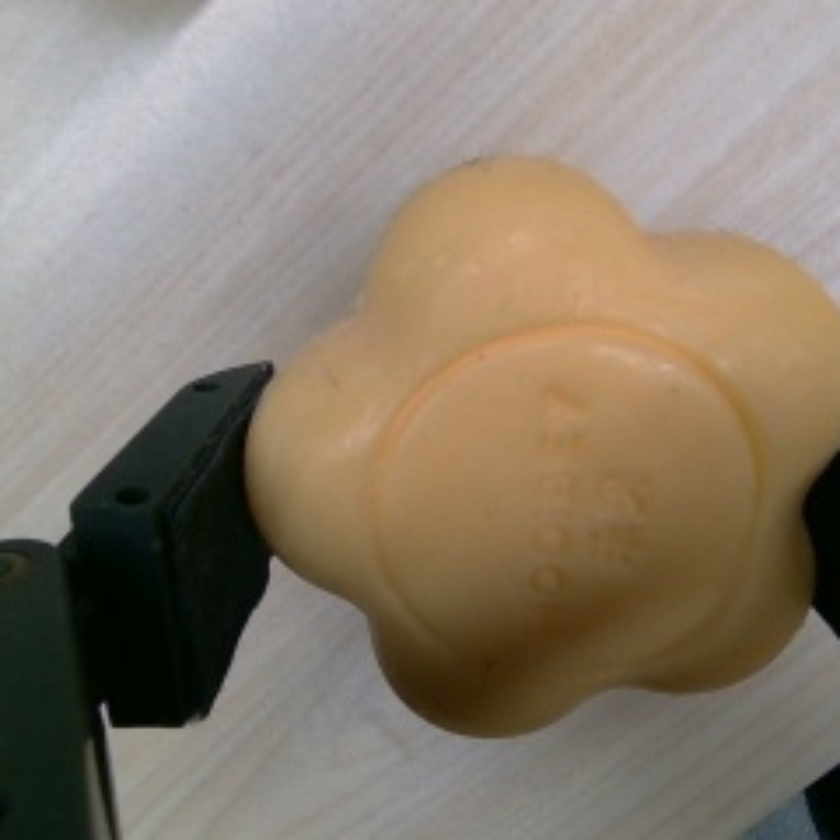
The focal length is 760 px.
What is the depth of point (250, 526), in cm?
8.8
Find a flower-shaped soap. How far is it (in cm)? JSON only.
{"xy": [540, 446], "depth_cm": 7.2}
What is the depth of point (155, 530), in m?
0.069
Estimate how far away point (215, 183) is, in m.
0.132
